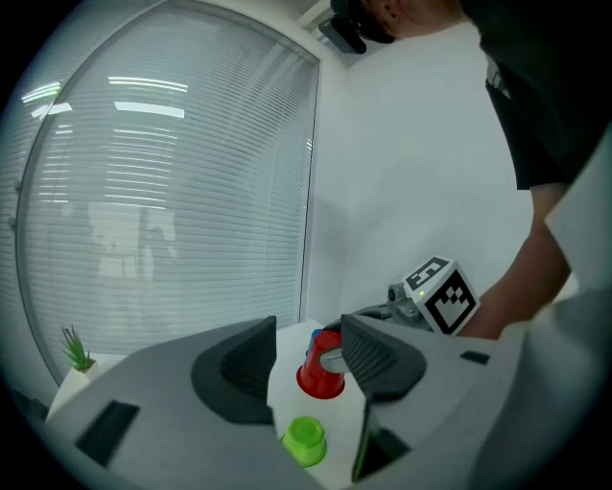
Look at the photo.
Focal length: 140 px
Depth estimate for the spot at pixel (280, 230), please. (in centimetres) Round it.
55
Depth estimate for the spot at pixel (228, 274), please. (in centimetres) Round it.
43
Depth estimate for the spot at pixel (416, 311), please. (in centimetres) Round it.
13
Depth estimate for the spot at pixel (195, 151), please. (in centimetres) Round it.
32
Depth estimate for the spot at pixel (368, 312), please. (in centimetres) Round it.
20
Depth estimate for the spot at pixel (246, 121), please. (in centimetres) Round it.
41
